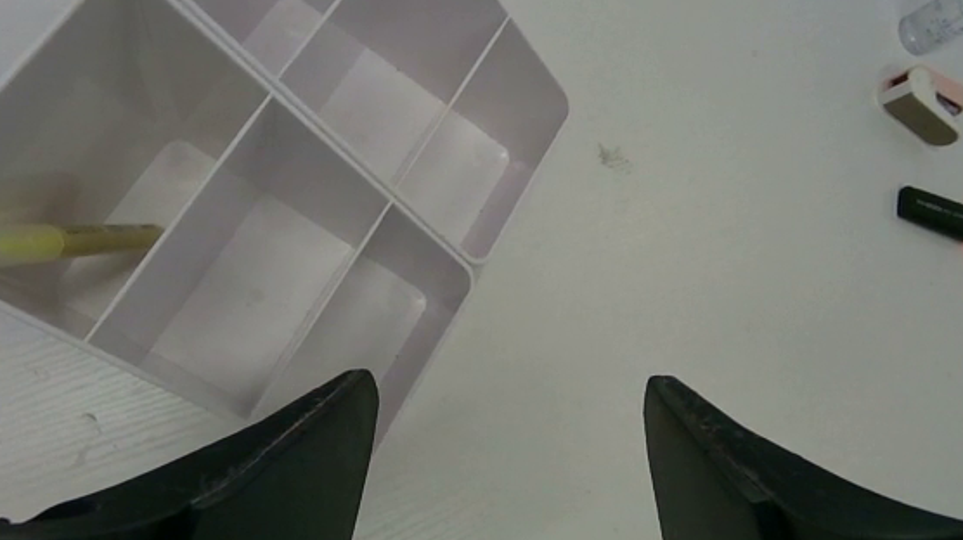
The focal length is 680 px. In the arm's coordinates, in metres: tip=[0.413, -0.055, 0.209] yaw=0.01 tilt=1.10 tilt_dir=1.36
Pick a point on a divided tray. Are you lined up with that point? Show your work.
Divided tray: pixel (492, 92)
Spot straight below the gripper: (384, 402)
Offset right in the picture ≈ 0.046 m
Offset up in the picture ≈ 0.149 m
Picture right, in the arm's axes = (cos(yaw), sin(yaw)) = (cos(0.01), sin(0.01)) = (1.000, 0.010)
Picture up, in the arm's axes = (-sin(yaw), cos(yaw)) = (-0.010, 1.000)
Move = offset right × picture right + offset up × picture up = 0.046 × (1.000, 0.010) + 0.149 × (-0.010, 1.000) = (0.045, 0.149) m
Target = tip + move = (0.413, -0.055) + (0.045, 0.149) = (0.458, 0.094) m
Length of the move = √(0.045² + 0.149²) = 0.156 m
Lined up (within 0.02 m)? 0.156 ≥ 0.02, so no
